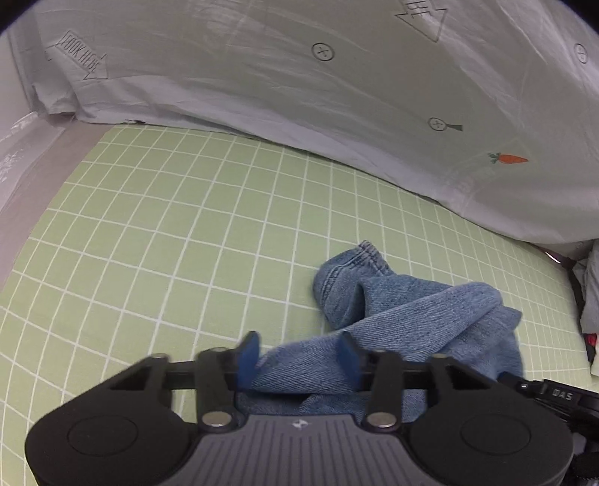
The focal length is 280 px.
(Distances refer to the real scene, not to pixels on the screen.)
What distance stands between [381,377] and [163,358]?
0.250 ft

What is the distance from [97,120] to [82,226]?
0.826 ft

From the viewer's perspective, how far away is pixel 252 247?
0.947 feet

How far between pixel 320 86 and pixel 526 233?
500 millimetres

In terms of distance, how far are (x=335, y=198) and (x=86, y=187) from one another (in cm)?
33.5

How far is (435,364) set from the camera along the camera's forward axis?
3.44 inches

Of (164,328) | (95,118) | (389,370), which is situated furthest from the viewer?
(95,118)

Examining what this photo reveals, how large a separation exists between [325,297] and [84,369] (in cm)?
23.5

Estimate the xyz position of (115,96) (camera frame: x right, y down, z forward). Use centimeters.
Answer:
(-31.5, -29.6, 32.3)

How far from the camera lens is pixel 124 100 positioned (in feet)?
1.085

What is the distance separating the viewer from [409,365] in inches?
3.69

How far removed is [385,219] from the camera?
14.62 inches

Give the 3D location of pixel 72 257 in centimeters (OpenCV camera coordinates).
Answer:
(-24.1, -1.4, 22.0)

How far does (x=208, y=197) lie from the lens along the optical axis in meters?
0.308

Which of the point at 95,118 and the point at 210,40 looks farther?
the point at 95,118

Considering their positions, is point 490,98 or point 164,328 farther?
point 490,98

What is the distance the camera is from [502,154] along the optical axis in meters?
0.329

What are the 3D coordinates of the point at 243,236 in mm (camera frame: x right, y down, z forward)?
(-62, -37, 292)

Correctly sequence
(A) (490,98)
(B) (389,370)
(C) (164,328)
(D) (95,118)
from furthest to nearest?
1. (D) (95,118)
2. (A) (490,98)
3. (C) (164,328)
4. (B) (389,370)

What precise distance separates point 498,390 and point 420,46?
1.155 ft

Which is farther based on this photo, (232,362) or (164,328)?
(164,328)

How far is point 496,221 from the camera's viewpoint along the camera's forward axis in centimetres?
44.3

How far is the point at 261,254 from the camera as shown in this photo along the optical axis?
0.938 ft
